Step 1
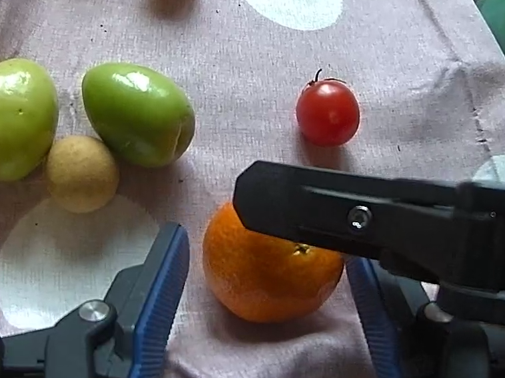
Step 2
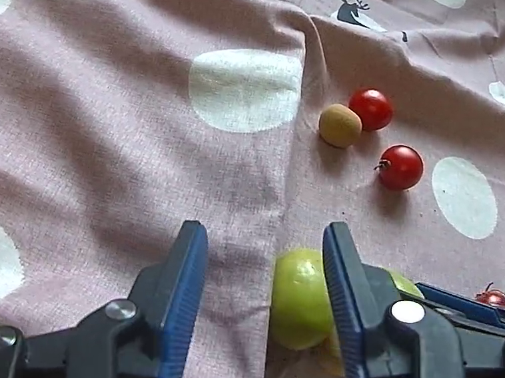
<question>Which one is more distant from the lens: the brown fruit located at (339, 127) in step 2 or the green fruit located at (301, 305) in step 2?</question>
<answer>The brown fruit.</answer>
